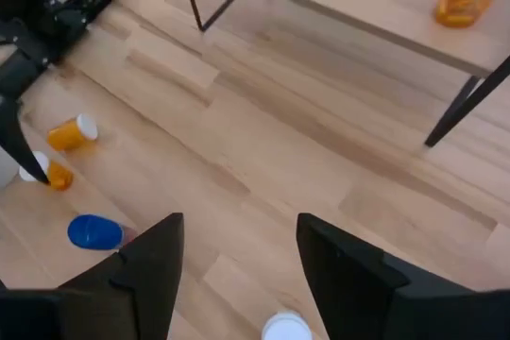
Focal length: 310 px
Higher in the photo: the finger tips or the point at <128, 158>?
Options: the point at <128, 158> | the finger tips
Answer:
the point at <128, 158>
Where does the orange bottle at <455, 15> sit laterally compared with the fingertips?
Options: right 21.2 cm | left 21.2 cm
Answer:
right 21.2 cm
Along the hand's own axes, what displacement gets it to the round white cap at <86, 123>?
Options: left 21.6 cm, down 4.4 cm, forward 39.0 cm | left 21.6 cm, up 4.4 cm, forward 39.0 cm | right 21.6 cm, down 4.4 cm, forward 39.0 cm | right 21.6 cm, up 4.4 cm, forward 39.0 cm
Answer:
left 21.6 cm, down 4.4 cm, forward 39.0 cm
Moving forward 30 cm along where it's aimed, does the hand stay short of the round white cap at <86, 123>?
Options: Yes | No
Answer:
Yes
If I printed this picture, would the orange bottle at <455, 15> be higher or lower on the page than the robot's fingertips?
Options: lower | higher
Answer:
higher
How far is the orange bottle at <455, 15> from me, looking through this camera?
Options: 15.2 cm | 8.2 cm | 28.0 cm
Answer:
28.0 cm
